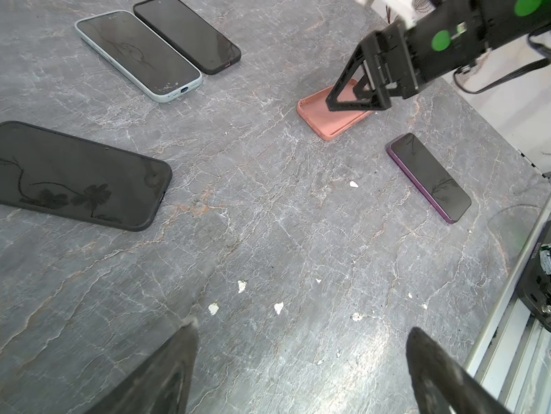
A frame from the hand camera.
From where this photo was taken, how far away is pixel column 394, row 248 (metres)? Digits only.
Answer: 0.279
farther from camera: pixel column 109, row 199 or pixel column 118, row 39?
Answer: pixel column 118, row 39
Pixel column 153, row 110 — depth (metres)? Digits only.
Answer: 0.298
Which is further off, pixel column 523, row 281 or pixel column 97, row 367?
Answer: pixel column 523, row 281
Say the depth of pixel column 472, row 241. (in metres) Digits only.
Answer: 0.309
Taking depth into account, what's the distance between pixel column 472, row 241 and pixel column 394, row 248 (metres)? Digits only.
Answer: 0.142
